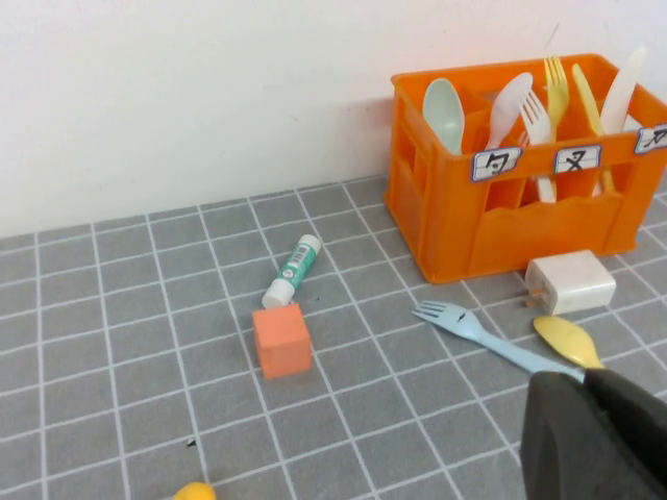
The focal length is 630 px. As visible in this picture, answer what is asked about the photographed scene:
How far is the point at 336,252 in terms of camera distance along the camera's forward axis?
0.580 meters

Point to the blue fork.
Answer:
(469, 327)

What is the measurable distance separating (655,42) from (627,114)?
6.75 inches

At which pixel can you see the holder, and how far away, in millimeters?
[520,207], 520 millimeters

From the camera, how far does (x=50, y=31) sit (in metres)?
0.501

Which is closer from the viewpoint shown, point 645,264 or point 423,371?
point 423,371

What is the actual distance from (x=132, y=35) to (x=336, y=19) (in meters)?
0.173

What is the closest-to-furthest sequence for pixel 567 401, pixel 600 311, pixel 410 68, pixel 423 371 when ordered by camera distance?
1. pixel 567 401
2. pixel 423 371
3. pixel 600 311
4. pixel 410 68

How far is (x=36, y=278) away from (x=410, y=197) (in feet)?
1.098

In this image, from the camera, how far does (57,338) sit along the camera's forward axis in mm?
503

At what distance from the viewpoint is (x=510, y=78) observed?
23.08 inches

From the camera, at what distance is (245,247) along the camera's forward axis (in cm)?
58.6

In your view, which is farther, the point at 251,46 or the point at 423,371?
the point at 251,46

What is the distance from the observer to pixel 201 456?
1.395 ft

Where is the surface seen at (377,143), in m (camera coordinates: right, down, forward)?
(0.050, -0.120, 0.656)

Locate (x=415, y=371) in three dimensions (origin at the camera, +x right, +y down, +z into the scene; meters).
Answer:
(0.065, 0.086, 0.477)

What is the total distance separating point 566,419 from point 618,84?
1.774ft

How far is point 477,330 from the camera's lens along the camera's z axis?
49.8 cm

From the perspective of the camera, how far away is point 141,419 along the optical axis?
447 millimetres
